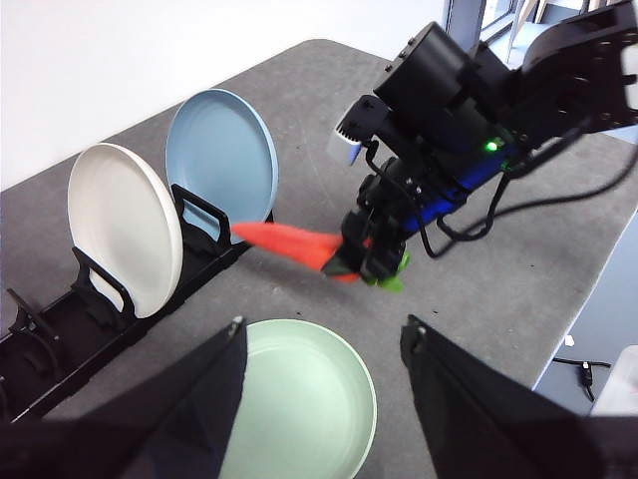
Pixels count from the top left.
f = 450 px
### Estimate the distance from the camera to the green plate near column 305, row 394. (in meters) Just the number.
0.47

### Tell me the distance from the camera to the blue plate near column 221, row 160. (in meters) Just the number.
0.61

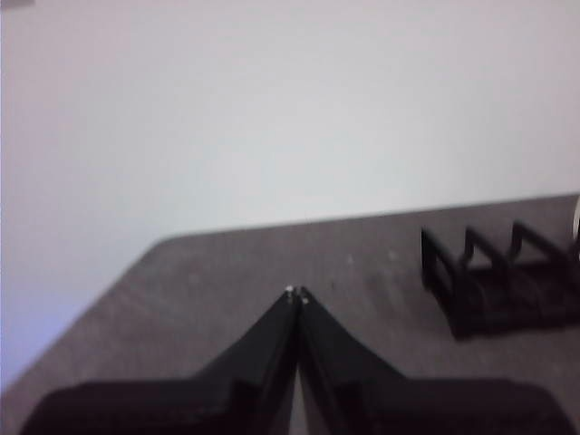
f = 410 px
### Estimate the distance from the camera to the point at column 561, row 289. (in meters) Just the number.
0.46

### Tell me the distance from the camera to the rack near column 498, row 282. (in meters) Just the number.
0.48

